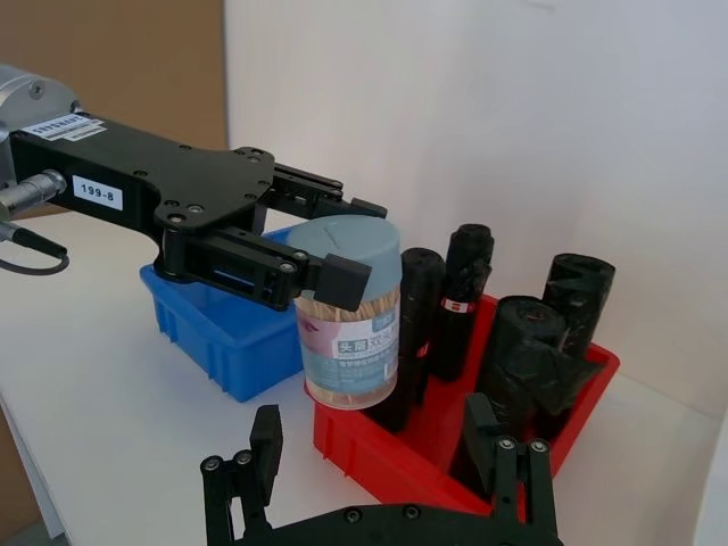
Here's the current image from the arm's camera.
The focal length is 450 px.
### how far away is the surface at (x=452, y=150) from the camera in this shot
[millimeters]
It's 567 mm away.

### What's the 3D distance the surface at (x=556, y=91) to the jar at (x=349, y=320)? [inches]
Around 16.0 in, point to point.

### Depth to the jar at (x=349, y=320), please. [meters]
I'd say 0.184 m.

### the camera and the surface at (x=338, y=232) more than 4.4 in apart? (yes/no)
Yes

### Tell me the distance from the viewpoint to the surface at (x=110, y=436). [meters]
It's 0.363 m away.

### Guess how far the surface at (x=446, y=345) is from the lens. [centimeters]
The camera is 43.8 cm from the surface at (x=446, y=345).

